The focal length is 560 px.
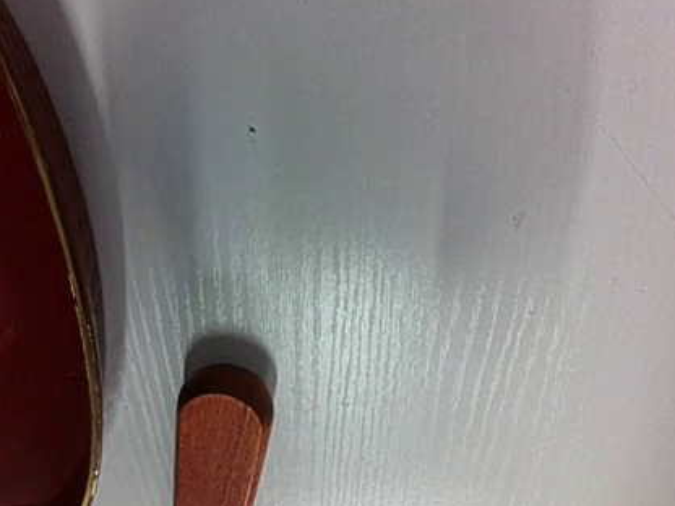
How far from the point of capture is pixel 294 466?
0.537 ft

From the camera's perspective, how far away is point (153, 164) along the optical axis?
129 millimetres

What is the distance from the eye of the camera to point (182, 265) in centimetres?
13.9

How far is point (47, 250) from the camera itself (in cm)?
13.4

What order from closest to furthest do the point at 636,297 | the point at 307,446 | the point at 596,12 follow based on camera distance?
the point at 596,12, the point at 636,297, the point at 307,446

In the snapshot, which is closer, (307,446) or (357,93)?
(357,93)

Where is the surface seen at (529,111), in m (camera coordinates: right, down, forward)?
(0.045, -0.033, 0.122)

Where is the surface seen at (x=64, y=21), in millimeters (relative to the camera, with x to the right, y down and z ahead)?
(-65, -56, 115)

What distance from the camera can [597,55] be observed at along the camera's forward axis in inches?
4.59

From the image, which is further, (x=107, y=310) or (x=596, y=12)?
(x=107, y=310)

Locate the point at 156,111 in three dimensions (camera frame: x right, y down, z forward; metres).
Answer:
(-0.042, -0.034, 0.124)

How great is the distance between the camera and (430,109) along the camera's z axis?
123mm

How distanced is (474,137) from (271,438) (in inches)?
4.04

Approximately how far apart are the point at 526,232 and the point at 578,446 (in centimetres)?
7.7

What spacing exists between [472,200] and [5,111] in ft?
0.387

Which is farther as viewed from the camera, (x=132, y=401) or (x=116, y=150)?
(x=132, y=401)

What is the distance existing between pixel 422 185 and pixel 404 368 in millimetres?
51

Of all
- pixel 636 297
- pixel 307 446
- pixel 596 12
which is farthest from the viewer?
pixel 307 446

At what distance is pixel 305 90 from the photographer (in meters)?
0.122

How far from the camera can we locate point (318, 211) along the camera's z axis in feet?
0.435

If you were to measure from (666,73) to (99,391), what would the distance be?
0.518 feet

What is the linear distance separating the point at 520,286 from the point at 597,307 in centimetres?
2.5

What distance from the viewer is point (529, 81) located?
0.393ft
